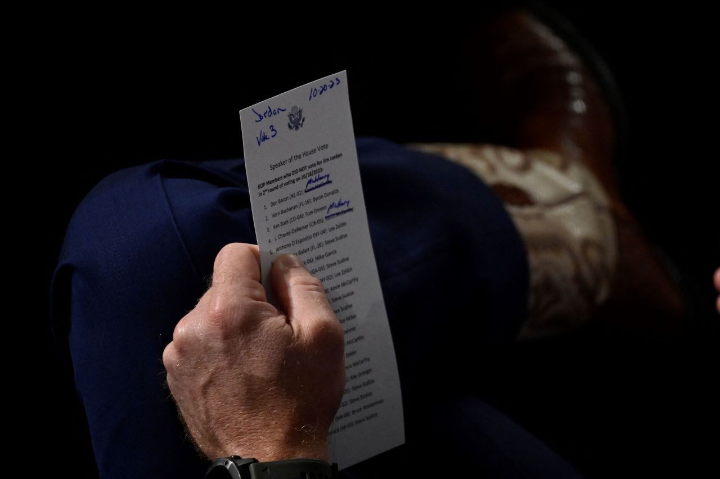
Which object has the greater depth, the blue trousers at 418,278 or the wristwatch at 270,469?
My answer is the blue trousers.
